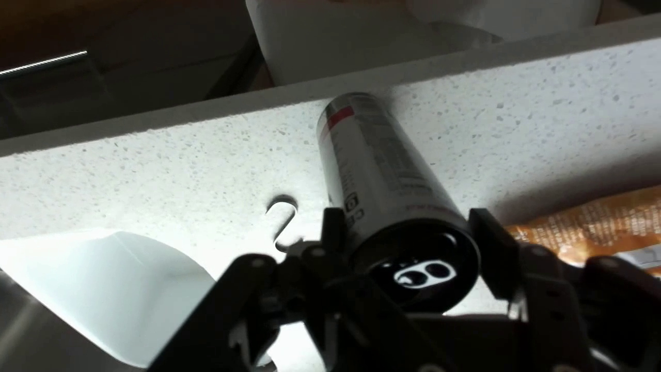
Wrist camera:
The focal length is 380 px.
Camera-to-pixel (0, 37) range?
1.198 metres
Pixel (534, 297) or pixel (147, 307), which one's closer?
pixel (534, 297)
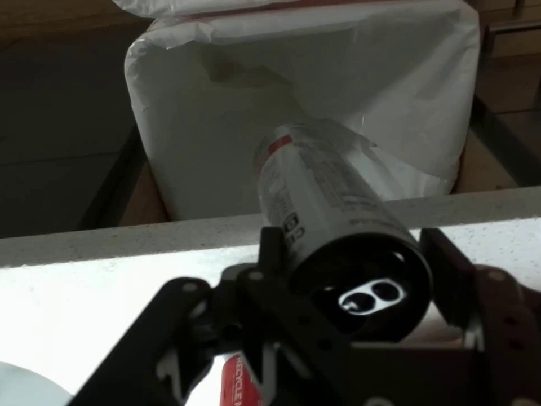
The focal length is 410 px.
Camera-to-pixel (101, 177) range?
0.419 metres
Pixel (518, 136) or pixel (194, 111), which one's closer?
pixel (518, 136)
